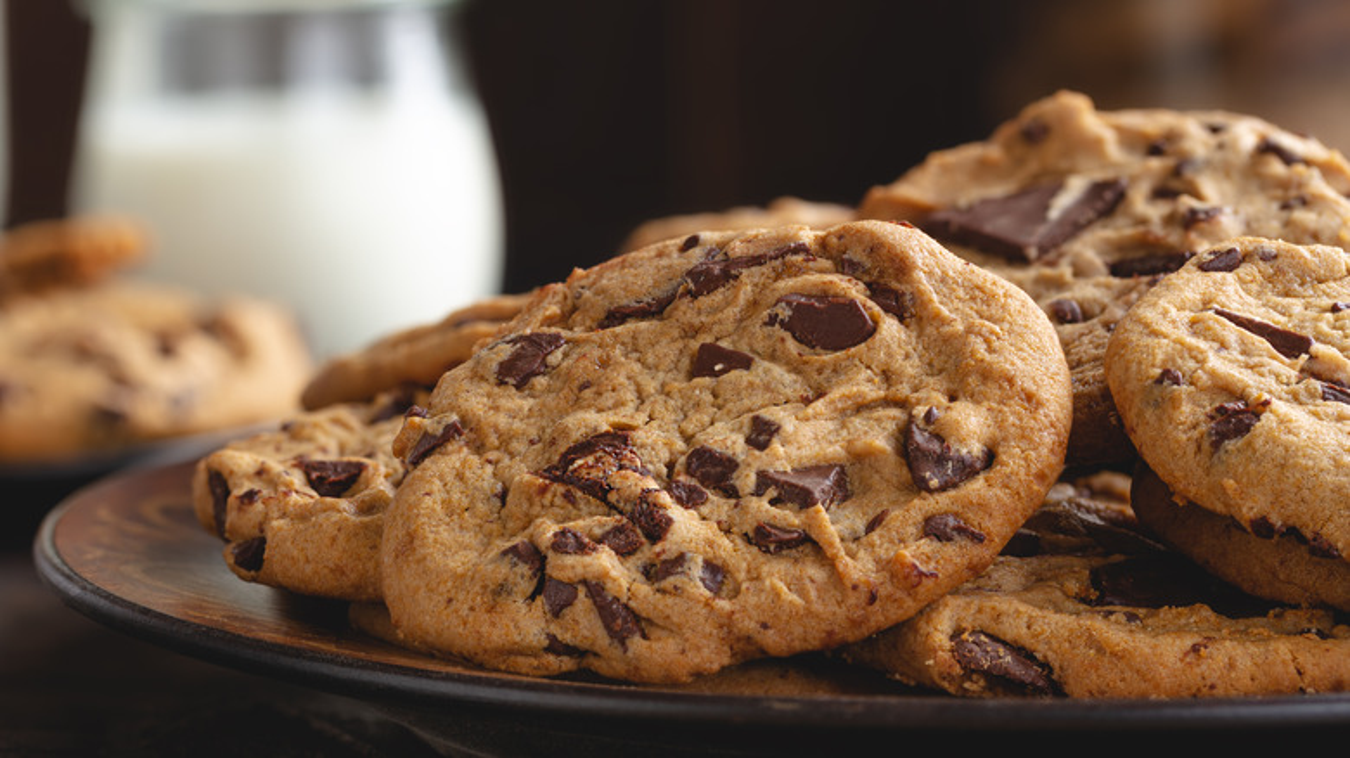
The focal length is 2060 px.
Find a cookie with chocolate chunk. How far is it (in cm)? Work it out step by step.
Pixel: (724, 456)
Edges: (381, 554), (1061, 357)
Apparent size = √((1061 − 381)² + (554 − 357)²) = 708 px
Actual size ≈ 7.6 cm
Depth = focal length × actual size ÷ apparent size = 2060 × 7.6 ÷ 708 = 22.1 cm
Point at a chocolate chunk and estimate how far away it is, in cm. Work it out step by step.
Pixel: (1025, 220)
Edges: (928, 232), (1124, 196)
Apparent size = √((1124 − 928)² + (232 − 196)²) = 199 px
Actual size ≈ 2.5 cm
Depth = focal length × actual size ÷ apparent size = 2060 × 2.5 ÷ 199 = 25.9 cm
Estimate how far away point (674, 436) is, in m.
0.22
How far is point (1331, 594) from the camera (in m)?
0.21
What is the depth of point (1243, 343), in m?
0.22
